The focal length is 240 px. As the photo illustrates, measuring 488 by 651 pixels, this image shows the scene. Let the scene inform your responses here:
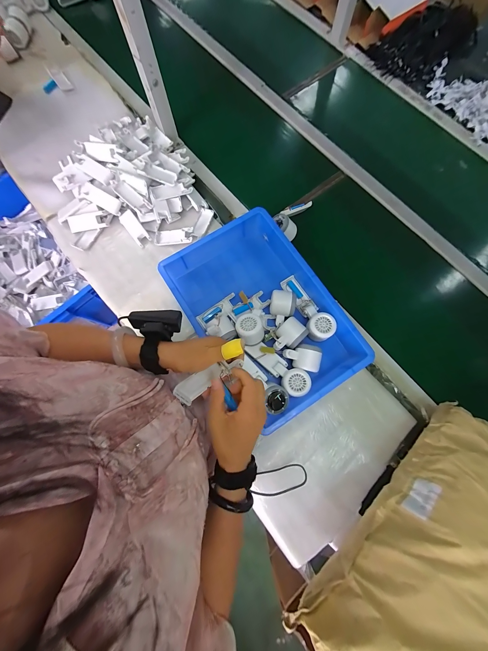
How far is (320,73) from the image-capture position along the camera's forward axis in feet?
2.664

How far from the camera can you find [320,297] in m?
0.543

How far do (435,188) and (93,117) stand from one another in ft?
3.452

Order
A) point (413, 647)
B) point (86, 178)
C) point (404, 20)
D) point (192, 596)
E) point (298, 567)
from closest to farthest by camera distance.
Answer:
1. point (192, 596)
2. point (413, 647)
3. point (298, 567)
4. point (86, 178)
5. point (404, 20)

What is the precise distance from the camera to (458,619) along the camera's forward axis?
27.4cm

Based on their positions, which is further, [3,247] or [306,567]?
[3,247]

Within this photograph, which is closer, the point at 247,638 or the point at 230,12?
the point at 247,638

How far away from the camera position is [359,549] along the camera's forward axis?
36.5cm

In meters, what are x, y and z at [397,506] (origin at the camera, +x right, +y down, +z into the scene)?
(0.249, 0.294, 0.389)

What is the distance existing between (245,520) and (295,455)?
956 millimetres

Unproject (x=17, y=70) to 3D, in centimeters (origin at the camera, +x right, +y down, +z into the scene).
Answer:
(-74.7, -84.0, 78.8)

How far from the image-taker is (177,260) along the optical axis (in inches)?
21.43

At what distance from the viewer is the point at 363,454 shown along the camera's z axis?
50.4 cm

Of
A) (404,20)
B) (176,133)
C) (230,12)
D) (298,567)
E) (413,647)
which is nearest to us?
(413,647)

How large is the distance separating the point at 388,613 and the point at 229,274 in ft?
2.031

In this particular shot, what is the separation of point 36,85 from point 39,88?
0.016 metres

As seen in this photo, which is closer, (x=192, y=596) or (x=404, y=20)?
(x=192, y=596)

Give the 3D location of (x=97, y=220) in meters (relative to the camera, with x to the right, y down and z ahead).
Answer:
(-0.382, -0.274, 0.626)

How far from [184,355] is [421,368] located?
2.193 feet

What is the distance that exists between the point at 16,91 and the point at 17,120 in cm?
10.9

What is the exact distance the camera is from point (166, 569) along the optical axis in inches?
8.07

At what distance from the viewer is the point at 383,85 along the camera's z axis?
78.5cm

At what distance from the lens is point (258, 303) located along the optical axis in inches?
22.57
